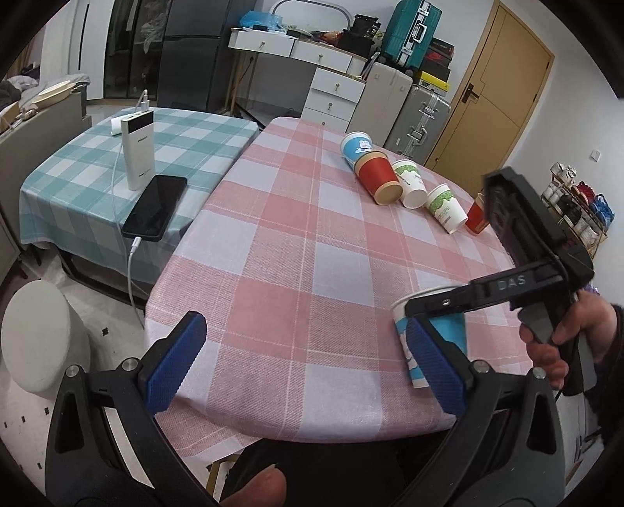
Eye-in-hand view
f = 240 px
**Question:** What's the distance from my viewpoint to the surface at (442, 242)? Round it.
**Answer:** 40cm

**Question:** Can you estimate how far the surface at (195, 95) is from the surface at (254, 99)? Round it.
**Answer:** 62cm

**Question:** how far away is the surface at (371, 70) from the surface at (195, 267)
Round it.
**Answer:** 169cm

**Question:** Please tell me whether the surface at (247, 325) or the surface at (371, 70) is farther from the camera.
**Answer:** The surface at (371, 70)

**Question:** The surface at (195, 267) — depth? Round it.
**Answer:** 22cm

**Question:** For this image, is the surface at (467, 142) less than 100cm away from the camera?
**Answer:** No

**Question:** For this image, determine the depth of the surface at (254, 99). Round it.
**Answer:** 190cm

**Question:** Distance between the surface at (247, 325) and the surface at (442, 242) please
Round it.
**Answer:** 38cm

